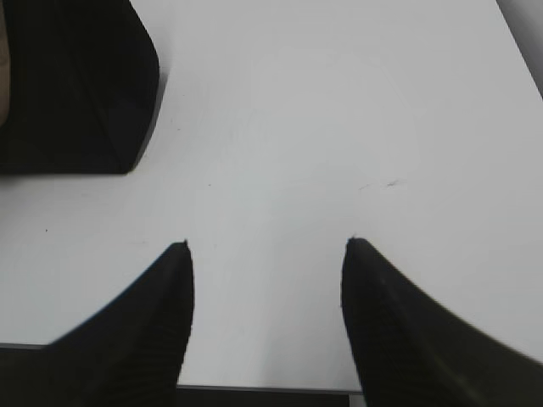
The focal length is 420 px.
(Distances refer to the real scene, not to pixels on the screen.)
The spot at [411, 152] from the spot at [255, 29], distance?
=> 0.287 m
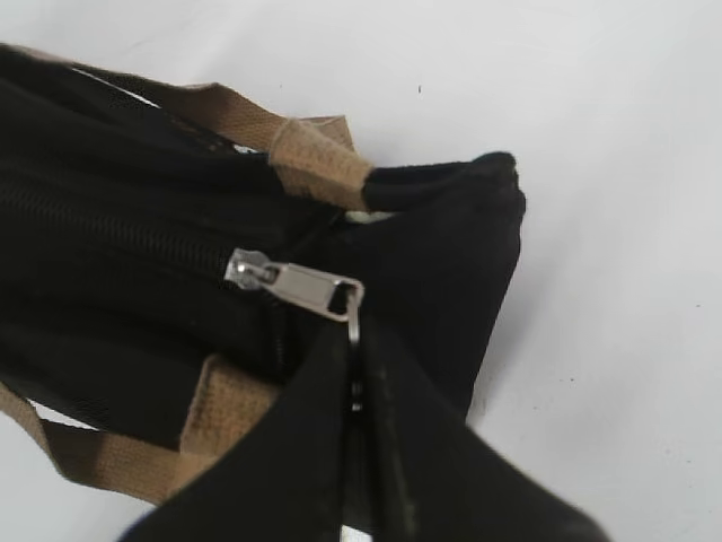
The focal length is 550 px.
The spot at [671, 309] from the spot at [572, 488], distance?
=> 0.096 m
